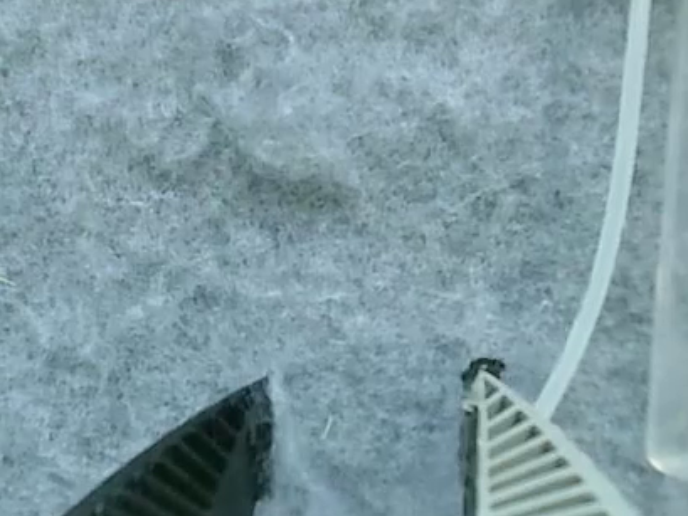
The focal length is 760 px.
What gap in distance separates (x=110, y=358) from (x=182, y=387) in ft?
0.047

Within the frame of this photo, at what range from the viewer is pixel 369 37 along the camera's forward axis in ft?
0.448

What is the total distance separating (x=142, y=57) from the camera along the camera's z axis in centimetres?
13.9

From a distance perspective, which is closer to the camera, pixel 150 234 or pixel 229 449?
pixel 229 449

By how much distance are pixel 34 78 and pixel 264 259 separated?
5.6 centimetres

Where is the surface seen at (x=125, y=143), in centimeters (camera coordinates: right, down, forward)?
(-4.0, -2.1, 13.7)

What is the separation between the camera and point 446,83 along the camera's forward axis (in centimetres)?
13.5

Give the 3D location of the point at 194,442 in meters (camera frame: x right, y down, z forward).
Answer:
(-0.022, 0.027, 0.110)

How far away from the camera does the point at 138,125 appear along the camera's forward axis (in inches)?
5.41

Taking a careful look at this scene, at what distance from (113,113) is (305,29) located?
38 millimetres

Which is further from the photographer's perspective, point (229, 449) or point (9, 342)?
point (9, 342)

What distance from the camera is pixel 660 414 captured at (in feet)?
0.416

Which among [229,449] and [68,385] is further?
[68,385]

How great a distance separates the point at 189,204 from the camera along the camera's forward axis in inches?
5.32

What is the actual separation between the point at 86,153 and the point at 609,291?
95mm

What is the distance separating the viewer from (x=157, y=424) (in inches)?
5.19

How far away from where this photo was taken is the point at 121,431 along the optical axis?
13.2 centimetres

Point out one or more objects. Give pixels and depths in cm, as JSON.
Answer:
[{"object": "tube", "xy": [613, 190], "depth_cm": 13.1}]
